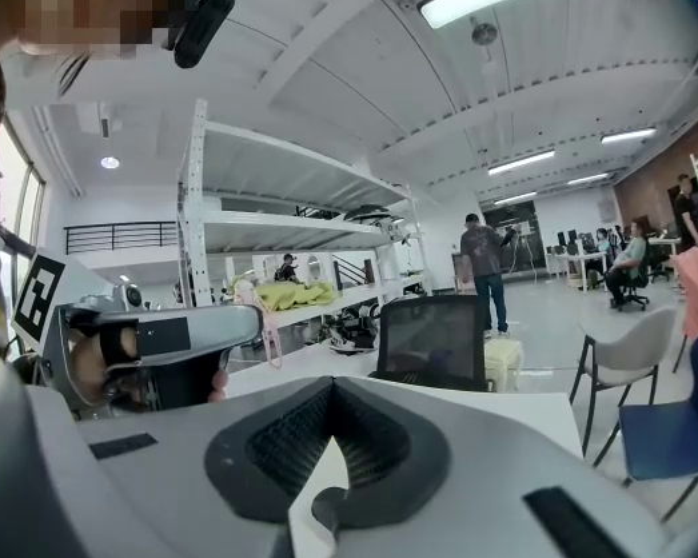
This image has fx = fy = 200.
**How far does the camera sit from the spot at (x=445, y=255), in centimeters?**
510.2 cm

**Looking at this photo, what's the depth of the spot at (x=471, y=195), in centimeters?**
456.3 cm

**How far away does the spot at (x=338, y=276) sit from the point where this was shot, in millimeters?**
4769 mm

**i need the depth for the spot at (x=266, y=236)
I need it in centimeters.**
103.9 cm

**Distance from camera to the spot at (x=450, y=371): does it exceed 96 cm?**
no

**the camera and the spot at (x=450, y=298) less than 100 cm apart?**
yes

